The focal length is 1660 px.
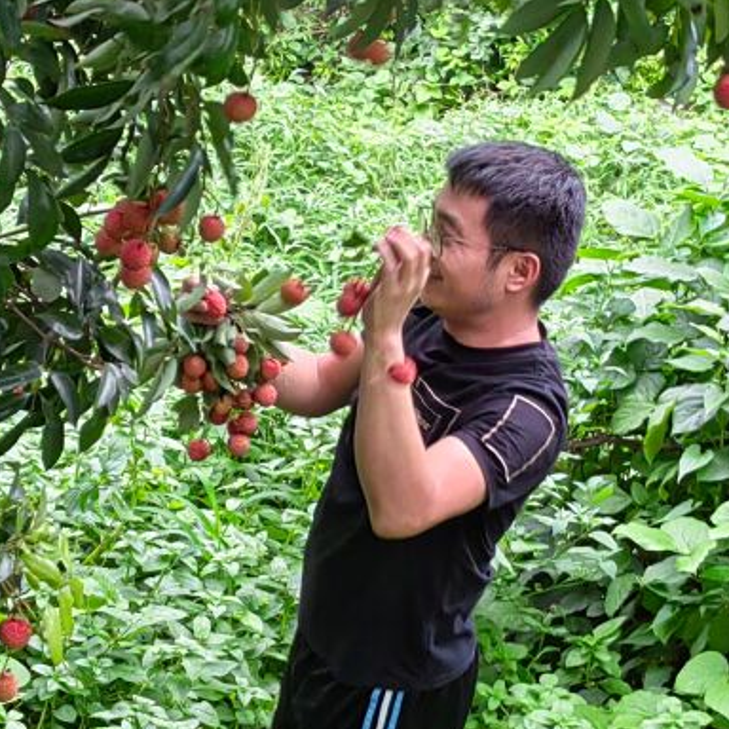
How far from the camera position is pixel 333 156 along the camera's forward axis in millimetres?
5372

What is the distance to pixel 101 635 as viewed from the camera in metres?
2.86

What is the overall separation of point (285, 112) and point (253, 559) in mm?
2792

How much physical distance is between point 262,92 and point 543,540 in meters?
3.22

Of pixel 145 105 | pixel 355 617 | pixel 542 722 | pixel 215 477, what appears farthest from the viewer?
pixel 215 477

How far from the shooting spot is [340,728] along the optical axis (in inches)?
87.1

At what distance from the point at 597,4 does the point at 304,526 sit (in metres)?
2.06

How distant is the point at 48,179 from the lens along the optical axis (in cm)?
151

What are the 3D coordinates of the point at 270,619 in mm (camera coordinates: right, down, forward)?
(-171, 463, 3022)

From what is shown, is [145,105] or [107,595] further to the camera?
[107,595]

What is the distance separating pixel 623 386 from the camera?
315cm

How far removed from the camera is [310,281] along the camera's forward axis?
14.5ft

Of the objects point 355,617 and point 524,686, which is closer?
point 355,617

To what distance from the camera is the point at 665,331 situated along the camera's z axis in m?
3.13

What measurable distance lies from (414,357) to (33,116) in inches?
35.4

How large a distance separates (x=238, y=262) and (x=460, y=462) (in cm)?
222

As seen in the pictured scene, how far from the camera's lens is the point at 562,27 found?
4.65 ft

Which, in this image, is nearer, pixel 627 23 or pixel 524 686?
pixel 627 23

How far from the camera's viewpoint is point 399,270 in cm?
184

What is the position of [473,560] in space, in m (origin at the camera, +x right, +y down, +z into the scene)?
(0.14, 0.26, 2.17)

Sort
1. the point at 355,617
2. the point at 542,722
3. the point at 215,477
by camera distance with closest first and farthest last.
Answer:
the point at 355,617 < the point at 542,722 < the point at 215,477

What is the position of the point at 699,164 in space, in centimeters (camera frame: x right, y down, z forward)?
(67, -40, 333)

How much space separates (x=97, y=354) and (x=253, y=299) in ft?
0.79
